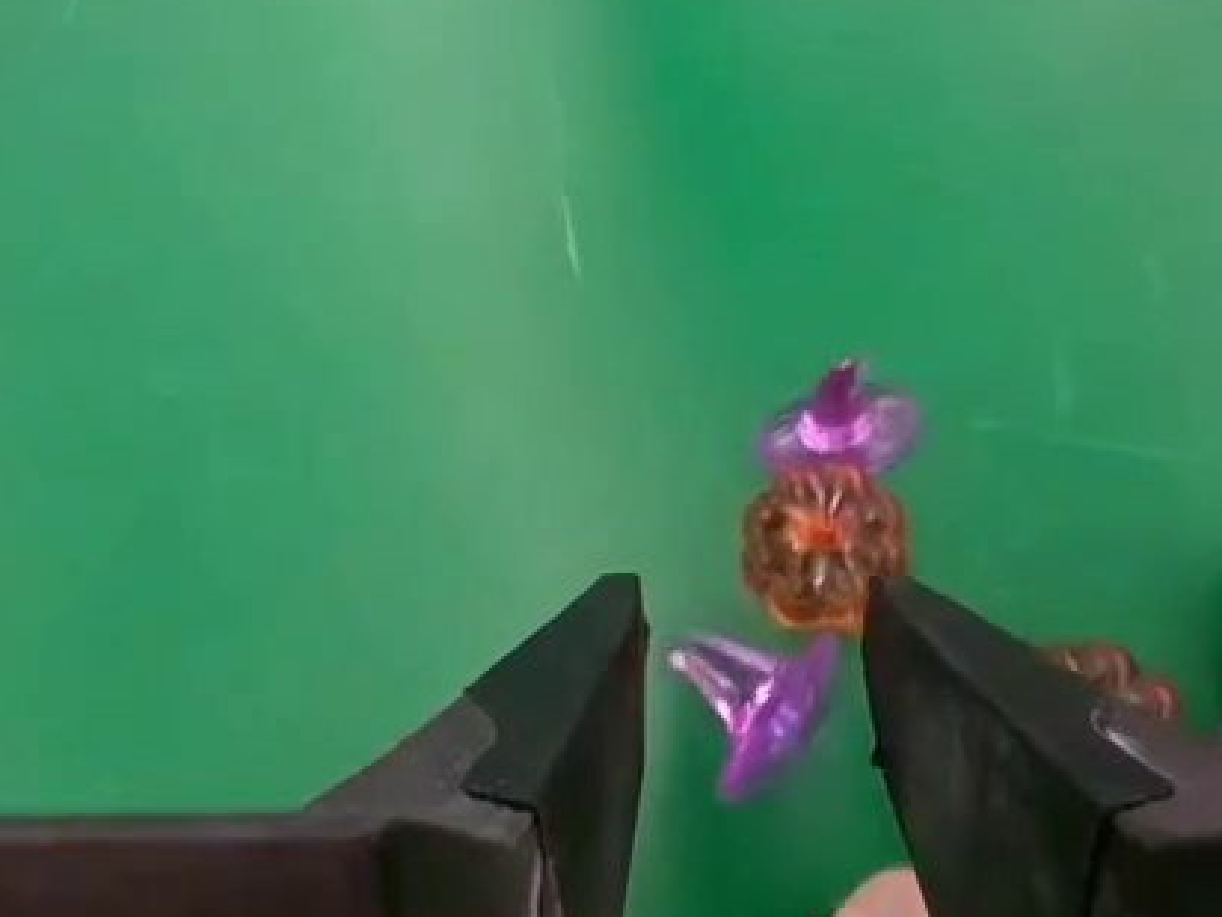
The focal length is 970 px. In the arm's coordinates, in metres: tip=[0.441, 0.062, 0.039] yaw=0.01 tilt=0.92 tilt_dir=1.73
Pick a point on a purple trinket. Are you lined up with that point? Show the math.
Purple trinket: at (763, 692)
Where the gripper would land if it went straight down: (776, 690)
Offset right in the image ≈ -0.002 m
Offset up in the image ≈ 0.000 m
Image right, in the arm's axes = (cos(yaw), sin(yaw)) = (cos(0.01), sin(0.01)) = (1.000, 0.010)
Image up, in the arm's axes = (-sin(yaw), cos(yaw)) = (-0.010, 1.000)
Move = offset right × image right + offset up × image up = -0.002 × (1.000, 0.010) + 0.000 × (-0.010, 1.000) = (-0.002, 0.000) m
Target = tip + move = (0.441, 0.062) + (-0.002, 0.000) = (0.439, 0.062) m
Length of the move = √((-0.002)² + 0.000²) = 0.002 m
Lined up (within 0.02 m)? 0.002 < 0.02, so yes
